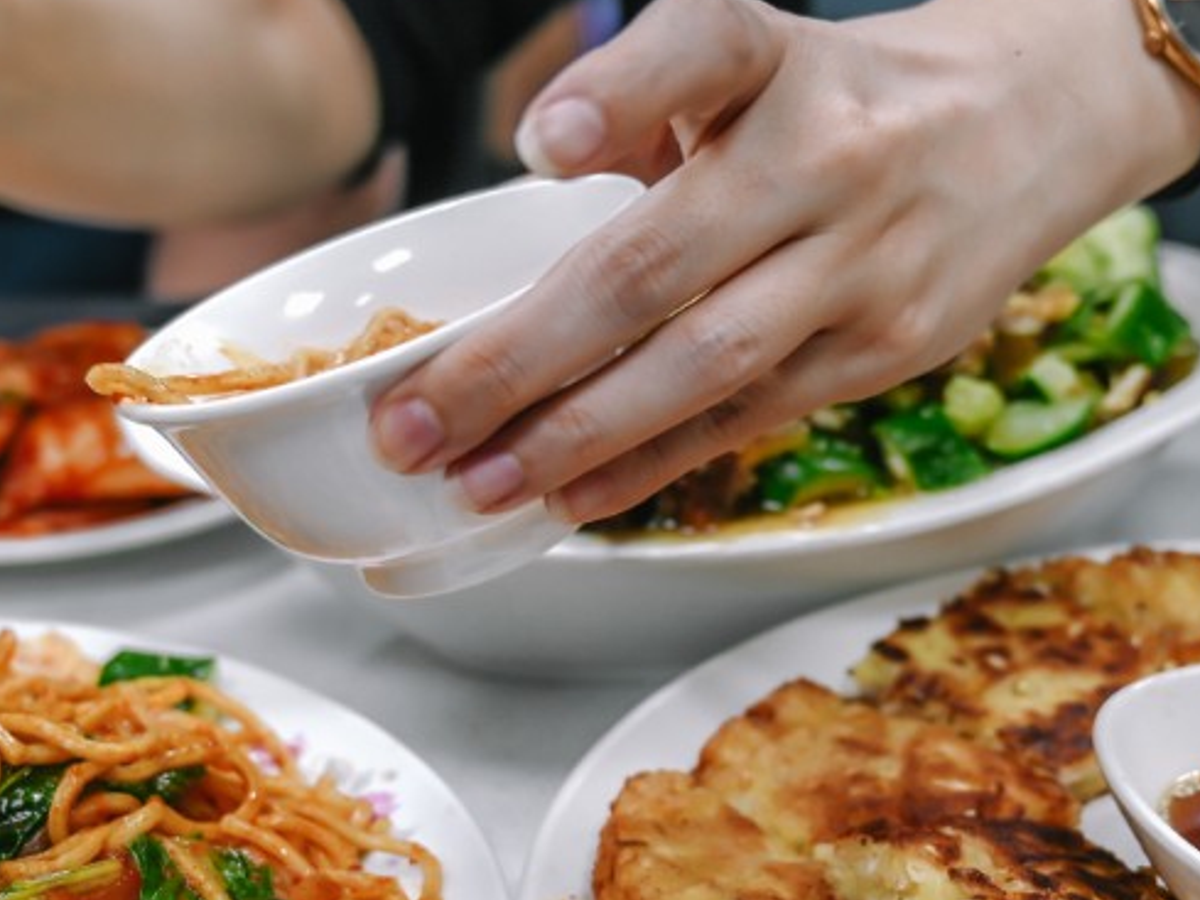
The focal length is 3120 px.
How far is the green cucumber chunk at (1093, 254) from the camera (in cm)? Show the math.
Edges: (1037, 281), (1159, 238)
Actual size ~ 3.5 cm
Size in pixels = sqrt((1159 - 1037)**2 + (281 - 238)**2) = 129 px
Depth = focal length * actual size / size in pixels = 3120 * 3.5 / 129 = 84.7 cm
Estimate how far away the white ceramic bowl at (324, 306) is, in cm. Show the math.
Edges: (119, 405), (625, 210)
Actual size ~ 10.8 cm
Size in pixels = sqrt((625 - 119)**2 + (405 - 210)**2) = 542 px
Depth = focal length * actual size / size in pixels = 3120 * 10.8 / 542 = 62.2 cm
